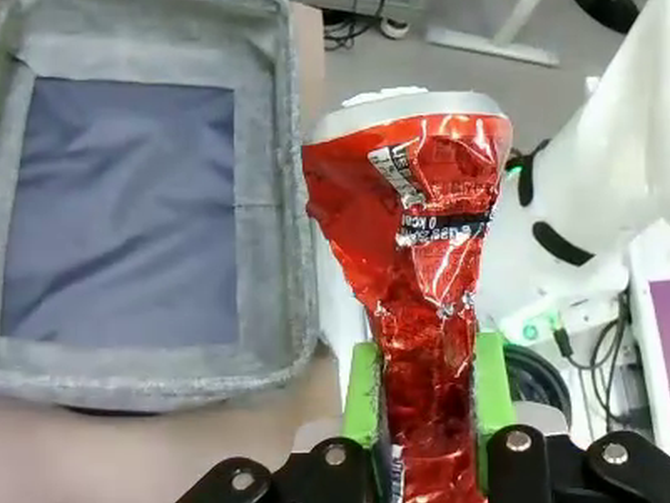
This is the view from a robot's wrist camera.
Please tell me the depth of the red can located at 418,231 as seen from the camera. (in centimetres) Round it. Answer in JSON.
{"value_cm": 13}
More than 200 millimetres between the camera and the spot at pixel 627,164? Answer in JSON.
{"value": true}
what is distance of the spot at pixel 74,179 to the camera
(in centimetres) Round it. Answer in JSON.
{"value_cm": 40}
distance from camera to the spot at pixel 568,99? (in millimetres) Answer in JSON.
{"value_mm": 1960}
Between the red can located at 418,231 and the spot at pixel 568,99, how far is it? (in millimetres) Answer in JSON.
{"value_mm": 2066}
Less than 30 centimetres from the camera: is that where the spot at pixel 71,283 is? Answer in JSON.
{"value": false}
